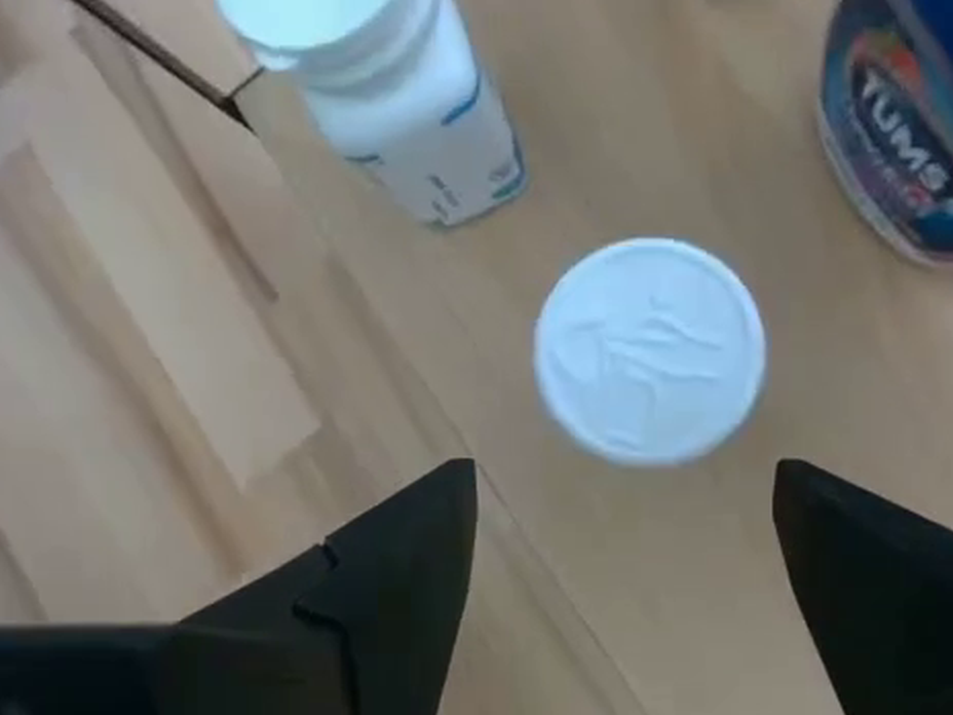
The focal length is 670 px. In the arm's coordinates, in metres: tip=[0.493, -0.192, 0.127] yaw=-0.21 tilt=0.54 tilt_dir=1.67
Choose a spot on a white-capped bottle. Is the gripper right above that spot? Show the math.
White-capped bottle: pixel (650, 350)
Going straight down, the gripper lands at: (635, 481)
Gap right in the image ≈ 0.002 m
Gap up in the image ≈ 0.022 m
Image right, in the arm's axes = (cos(yaw), sin(yaw)) = (cos(-0.21), sin(-0.21)) = (0.978, -0.208)
Image up, in the arm's axes = (-sin(yaw), cos(yaw)) = (0.208, 0.978)
Move = gap right · image right + gap up · image up = 0.002 · (0.978, -0.208) + 0.022 · (0.208, 0.978) = (0.007, 0.021) m
New position = tip + move = (0.493, -0.192) + (0.007, 0.021) = (0.500, -0.171) m
Length of the move = √(0.007² + 0.021²) = 0.022 m
Lined up (within 0.02 m)? 0.022 ≥ 0.02, so no
